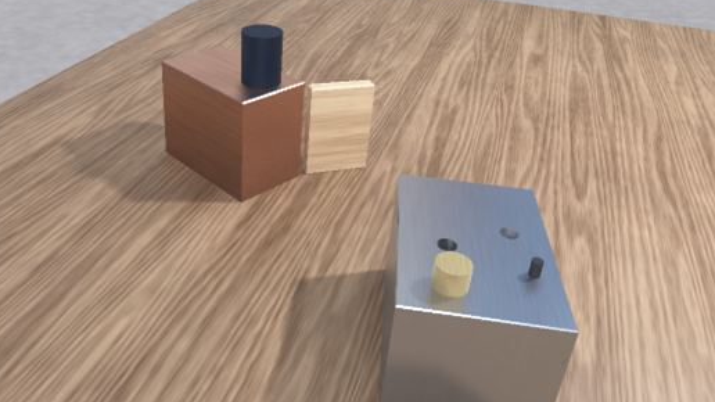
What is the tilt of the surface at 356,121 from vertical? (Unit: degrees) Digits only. 0
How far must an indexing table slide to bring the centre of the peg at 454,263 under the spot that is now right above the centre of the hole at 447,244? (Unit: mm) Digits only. 26
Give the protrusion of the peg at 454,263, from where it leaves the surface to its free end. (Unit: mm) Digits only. 11
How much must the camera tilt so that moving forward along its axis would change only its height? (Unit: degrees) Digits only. 57
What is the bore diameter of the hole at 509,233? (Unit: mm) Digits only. 8
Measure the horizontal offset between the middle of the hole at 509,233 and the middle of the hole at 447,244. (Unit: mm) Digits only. 31
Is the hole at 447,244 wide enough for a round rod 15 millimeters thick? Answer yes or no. No.
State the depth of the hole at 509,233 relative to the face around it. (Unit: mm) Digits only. 4
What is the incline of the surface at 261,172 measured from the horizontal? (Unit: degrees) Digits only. 90
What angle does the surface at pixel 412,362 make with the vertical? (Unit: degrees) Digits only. 0
